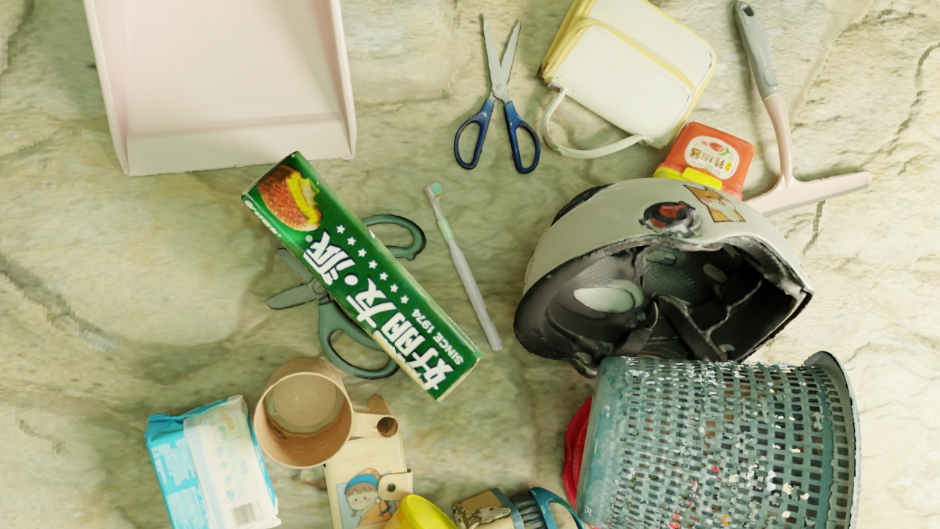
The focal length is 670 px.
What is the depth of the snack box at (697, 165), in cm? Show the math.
Edges: (653, 173), (742, 196)
Physical size parallel to the image plane ≈ 9.8 cm
Apparent size = √((742 − 653)² + (196 − 173)²) = 92 px
Depth = focal length × physical size ÷ apparent size = 670 × 9.8 ÷ 92 = 71.4 cm
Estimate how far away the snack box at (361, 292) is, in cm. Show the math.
Edges: (266, 172), (458, 383)
Physical size parallel to the image plane ≈ 25.9 cm
Apparent size = √((458 − 266)² + (383 − 172)²) = 285 px
Depth = focal length × physical size ÷ apparent size = 670 × 25.9 ÷ 285 = 60.9 cm
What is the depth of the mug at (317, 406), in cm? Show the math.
Edges: (253, 423), (398, 423)
Physical size parallel to the image plane ≈ 13.6 cm
Apparent size = 398 − 253 = 145 px
Depth = focal length × physical size ÷ apparent size = 670 × 13.6 ÷ 145 = 62.8 cm
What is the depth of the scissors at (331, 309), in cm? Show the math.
Edges: (371, 215), (370, 379)
Physical size parallel to the image plane ≈ 16.5 cm
Apparent size = √((371 − 370)² + (379 − 215)²) = 164 px
Depth = focal length × physical size ÷ apparent size = 670 × 16.5 ÷ 164 = 67.4 cm
